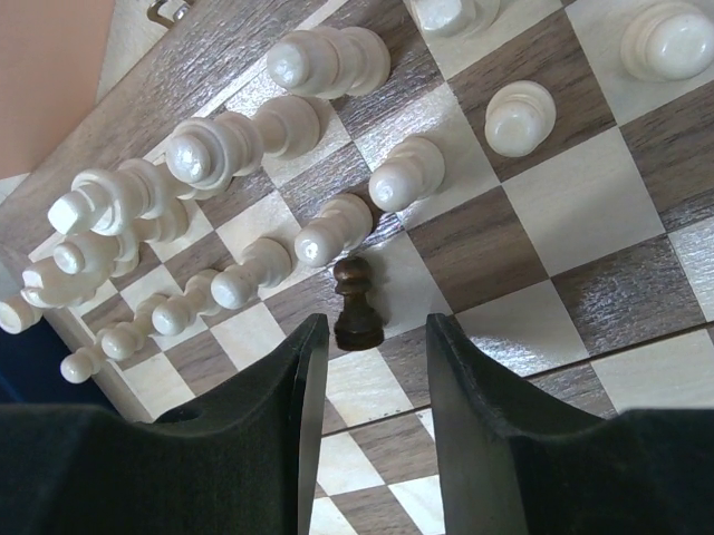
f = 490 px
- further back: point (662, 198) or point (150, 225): Point (150, 225).
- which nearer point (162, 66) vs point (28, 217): Point (162, 66).
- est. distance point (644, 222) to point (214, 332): 14.9 cm.
